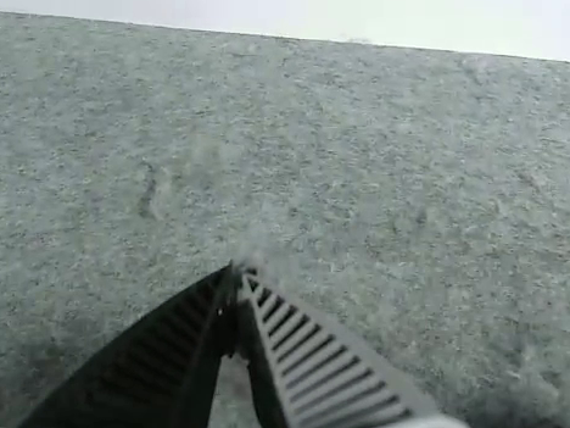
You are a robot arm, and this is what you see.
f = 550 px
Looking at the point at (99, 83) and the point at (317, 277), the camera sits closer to the point at (317, 277).
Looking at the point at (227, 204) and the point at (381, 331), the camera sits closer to the point at (381, 331).
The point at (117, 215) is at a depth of 27.7 cm.
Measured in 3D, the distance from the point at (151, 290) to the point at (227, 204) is 6.6 cm.
